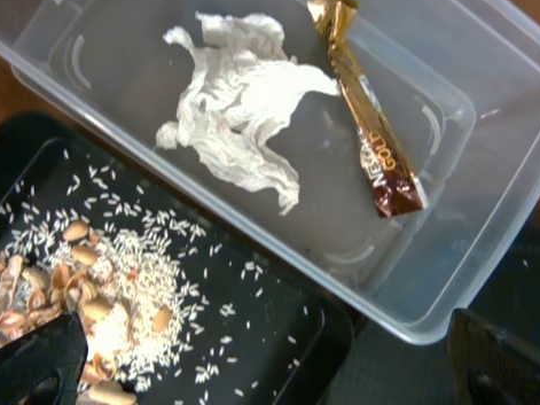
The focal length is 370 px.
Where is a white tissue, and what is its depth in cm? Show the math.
Pixel: (247, 90)
Edge pixels: (205, 165), (281, 26)
Size in the image = √((281 - 205)² + (165 - 26)²) = 158 px
True size ≈ 11.4 cm
Distance from the camera = focal length · true size / size in the image = 370 · 11.4 / 158 = 26.7 cm
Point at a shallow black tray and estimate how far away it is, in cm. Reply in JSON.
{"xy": [20, 162], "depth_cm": 26.5}
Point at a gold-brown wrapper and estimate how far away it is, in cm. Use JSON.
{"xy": [399, 196], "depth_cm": 27.1}
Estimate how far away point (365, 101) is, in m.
0.272
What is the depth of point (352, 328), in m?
0.285
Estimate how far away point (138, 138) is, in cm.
27.6
